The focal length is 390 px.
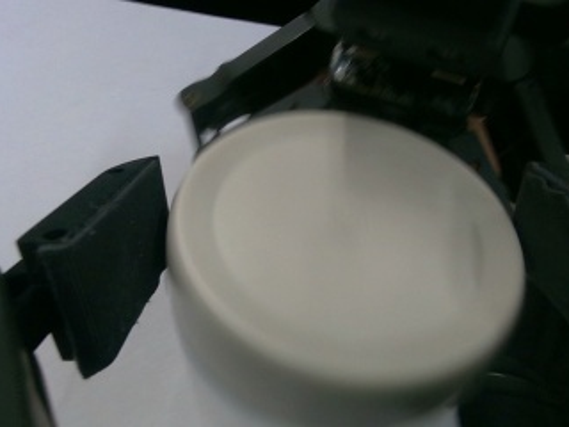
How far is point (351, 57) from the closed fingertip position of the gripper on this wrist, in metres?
0.05

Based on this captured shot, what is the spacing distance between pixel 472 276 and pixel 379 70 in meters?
0.07

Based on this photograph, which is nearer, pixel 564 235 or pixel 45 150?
pixel 564 235

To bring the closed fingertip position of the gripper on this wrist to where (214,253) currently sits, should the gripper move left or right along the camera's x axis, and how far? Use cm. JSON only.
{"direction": "left", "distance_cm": 2.8}

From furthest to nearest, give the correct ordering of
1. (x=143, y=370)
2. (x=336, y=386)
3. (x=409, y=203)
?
(x=143, y=370) → (x=409, y=203) → (x=336, y=386)

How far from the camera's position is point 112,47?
0.40 metres

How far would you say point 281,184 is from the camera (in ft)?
0.33

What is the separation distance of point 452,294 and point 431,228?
0.060 ft

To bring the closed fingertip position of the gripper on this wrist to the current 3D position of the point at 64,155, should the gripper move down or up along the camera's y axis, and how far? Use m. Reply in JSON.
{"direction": "up", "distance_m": 0.038}

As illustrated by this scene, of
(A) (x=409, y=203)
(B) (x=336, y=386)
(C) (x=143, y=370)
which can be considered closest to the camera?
(B) (x=336, y=386)

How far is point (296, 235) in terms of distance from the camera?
90mm

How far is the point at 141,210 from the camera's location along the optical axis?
81 millimetres

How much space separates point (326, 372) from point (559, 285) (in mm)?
51

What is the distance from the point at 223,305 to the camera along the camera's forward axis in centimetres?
7.7

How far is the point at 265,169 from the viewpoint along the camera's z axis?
10.2cm

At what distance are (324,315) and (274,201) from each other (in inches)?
1.23

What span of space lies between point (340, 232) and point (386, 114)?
0.177ft

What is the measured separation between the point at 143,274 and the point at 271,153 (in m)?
0.04

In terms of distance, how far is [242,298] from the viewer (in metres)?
0.08

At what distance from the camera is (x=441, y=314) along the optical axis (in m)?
0.08

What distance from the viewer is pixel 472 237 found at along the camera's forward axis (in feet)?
0.29

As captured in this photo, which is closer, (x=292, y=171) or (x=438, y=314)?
(x=438, y=314)

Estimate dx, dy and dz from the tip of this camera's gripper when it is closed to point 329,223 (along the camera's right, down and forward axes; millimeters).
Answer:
(-3, 7, -14)

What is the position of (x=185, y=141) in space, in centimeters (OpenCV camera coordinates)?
(-7.9, -5.9, 32.1)

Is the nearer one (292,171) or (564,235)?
(564,235)

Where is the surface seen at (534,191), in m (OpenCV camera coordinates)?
(0.054, -0.005, 0.079)

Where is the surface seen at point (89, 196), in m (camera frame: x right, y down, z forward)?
(-0.037, -0.003, 0.076)
